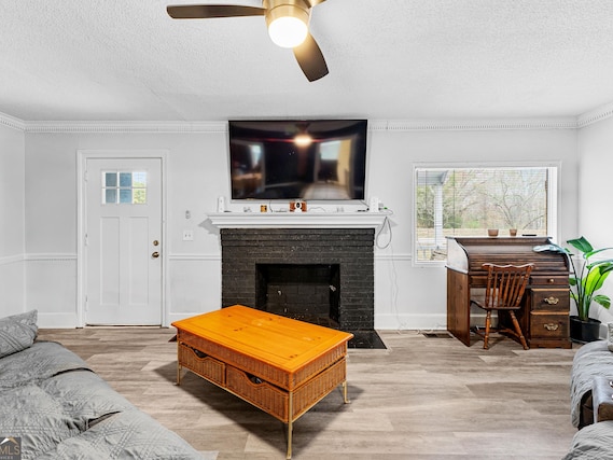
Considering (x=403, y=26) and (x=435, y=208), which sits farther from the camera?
(x=435, y=208)

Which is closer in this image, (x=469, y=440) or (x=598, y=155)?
(x=469, y=440)

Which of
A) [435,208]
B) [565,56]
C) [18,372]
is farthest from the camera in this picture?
[435,208]

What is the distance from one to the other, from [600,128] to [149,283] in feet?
17.2

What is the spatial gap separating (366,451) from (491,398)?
115 centimetres

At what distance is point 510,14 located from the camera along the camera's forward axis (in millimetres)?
1794

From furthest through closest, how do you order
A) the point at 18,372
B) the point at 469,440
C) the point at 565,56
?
the point at 565,56
the point at 469,440
the point at 18,372

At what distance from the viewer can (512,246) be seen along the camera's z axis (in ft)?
11.0

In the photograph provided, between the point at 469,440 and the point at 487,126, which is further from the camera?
the point at 487,126

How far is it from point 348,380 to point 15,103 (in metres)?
4.07

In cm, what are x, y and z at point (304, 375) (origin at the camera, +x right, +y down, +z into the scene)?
(-1, 84, 182)

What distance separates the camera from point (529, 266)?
3.04m

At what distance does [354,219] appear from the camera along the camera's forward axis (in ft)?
11.5

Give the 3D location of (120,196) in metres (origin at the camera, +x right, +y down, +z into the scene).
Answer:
(-2.21, -0.40, 3.67)

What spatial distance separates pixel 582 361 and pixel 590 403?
1.33 feet

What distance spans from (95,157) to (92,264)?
4.13 feet

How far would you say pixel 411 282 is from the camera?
3.74m

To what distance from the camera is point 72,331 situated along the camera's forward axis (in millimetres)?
3544

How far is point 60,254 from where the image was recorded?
3.64 meters

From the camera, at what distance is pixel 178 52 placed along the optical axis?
2.13m

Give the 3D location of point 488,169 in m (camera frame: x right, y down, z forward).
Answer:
(2.13, -0.71, 3.77)

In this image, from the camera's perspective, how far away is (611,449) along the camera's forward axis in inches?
46.1

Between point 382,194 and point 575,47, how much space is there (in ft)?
6.47
